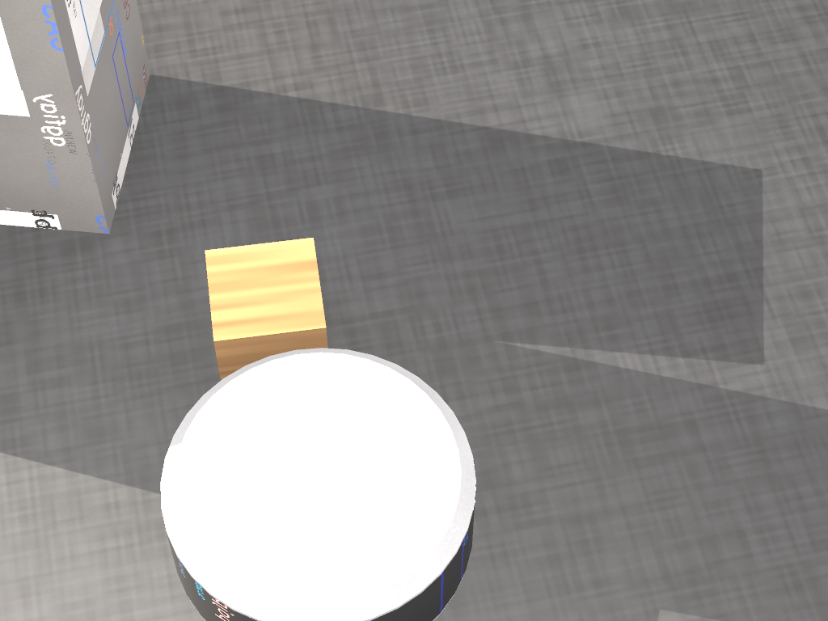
Next, the distance between the cube located at (264, 302) and the can located at (319, 493).
A) 6.6 cm B) 3.1 cm

A) 6.6 cm

How far is pixel (668, 445) located from pixel (246, 561)?
A) 30.0 cm B) 20.1 cm C) 9.0 cm D) 13.4 cm

D) 13.4 cm

Quick one: depth of pixel (217, 283)?
A) 156.3 cm B) 49.5 cm C) 88.0 cm D) 27.9 cm

B) 49.5 cm

